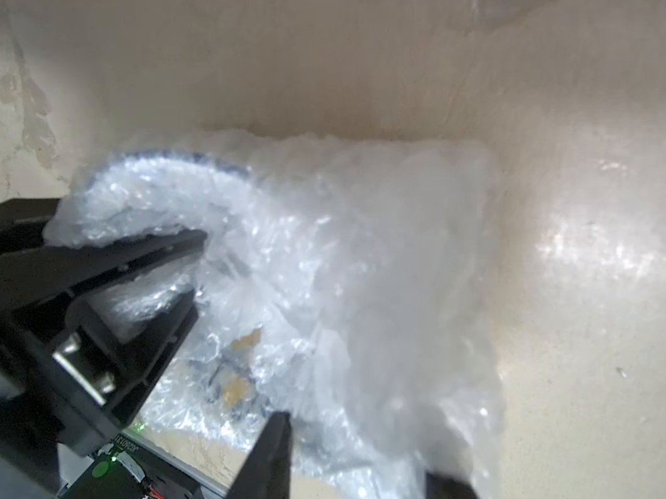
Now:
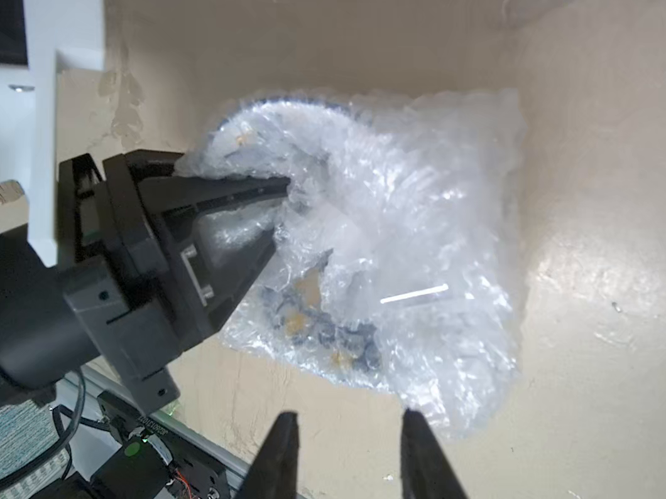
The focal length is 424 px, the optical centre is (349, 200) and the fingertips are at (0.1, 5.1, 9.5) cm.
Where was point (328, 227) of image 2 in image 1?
[253, 301]
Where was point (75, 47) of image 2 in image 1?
out of view
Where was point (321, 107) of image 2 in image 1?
[211, 169]
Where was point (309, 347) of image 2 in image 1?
[250, 426]
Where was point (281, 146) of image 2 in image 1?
[178, 205]
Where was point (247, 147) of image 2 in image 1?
[135, 206]
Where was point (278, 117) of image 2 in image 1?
[162, 175]
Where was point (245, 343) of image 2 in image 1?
[172, 426]
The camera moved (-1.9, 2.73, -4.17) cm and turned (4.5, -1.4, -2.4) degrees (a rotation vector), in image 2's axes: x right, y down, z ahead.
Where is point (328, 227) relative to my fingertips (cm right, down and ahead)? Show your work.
Match in image 1: (253, 301)
Lens distortion: small
Without the rotation = (253, 301) rotated by (-4.5, 1.4, 2.4) degrees = (257, 332)
Parallax in y = 332 − 227 = 105 px
Pixels from centre = 332 − 200 = 132 px
Depth = (focal length × move down − pixels from centre × move ahead) / parallax = (424 × 2.73 − 132 × (-4.17)) / 105 = (1157.52 − (-550.44)) / 105 = 1707.96 / 105 = 16.3 cm
Right of the camera = (x − centre x) × depth / focal length = (328 − 349) × 16.3 / 424 = -0.8 cm
Down from the camera = (y − centre y) × depth / focal length = (227 − 200) × 16.3 / 424 = 1.0 cm
Offset = (right, down, depth) − fingertips = (-0.8, 1.0, 16.3) − (0.1, 5.1, 9.5) = (-0.9, -4.1, 6.8) cm
Between the fingers? no
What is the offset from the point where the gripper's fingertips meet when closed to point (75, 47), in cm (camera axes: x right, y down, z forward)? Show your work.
Match in image 1: out of view, so can't triangulate
Depth ≈ 12.5 cm
Right of the camera ≈ -8.1 cm
Down from the camera ≈ -4.2 cm
Offset = (right, down, depth) − fingertips = (-8.1, -4.2, 12.5) − (0.1, 5.1, 9.5) = (-8.2, -9.3, 3.0) cm
Between the fingers? no
